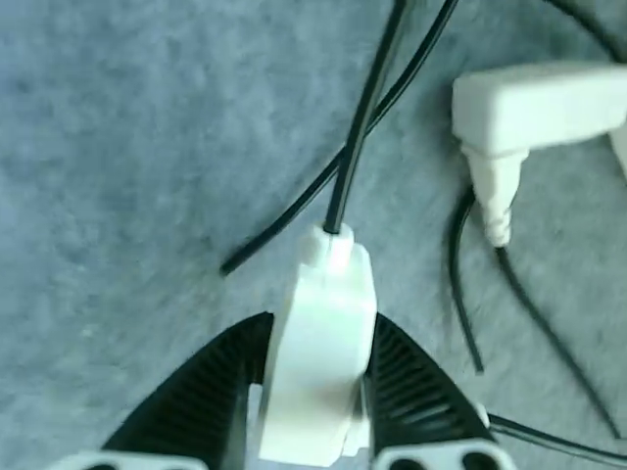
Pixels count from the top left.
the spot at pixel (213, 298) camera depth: 159 millimetres.
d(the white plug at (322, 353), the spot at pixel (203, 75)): 95 millimetres.
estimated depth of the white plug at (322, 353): 104 millimetres.
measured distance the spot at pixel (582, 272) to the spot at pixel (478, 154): 89 millimetres.
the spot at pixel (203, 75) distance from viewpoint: 141 millimetres.
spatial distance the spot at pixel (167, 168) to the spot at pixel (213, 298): 48 millimetres.
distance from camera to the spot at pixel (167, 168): 145 millimetres.
